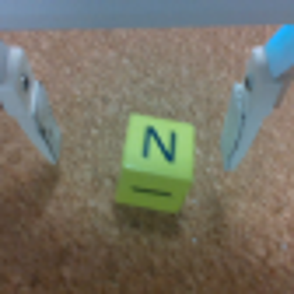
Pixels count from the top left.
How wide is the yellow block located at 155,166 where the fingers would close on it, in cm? 3.0 cm.
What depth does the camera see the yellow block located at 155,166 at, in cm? 16.6 cm.
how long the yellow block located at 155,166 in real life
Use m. 0.047 m.
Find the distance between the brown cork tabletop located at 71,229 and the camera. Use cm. 18.2 cm.
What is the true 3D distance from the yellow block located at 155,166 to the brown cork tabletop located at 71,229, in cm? 5.5 cm.
